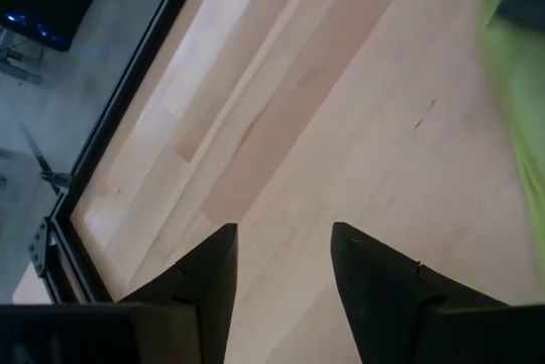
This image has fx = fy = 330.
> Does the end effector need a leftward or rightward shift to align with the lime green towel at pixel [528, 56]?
Right, judging by the image.
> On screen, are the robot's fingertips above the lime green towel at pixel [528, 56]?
No.
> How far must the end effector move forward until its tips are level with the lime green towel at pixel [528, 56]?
11.7 cm.
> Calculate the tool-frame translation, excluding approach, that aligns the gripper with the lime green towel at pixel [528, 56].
You'd move 15.9 cm right and 6.2 cm up.
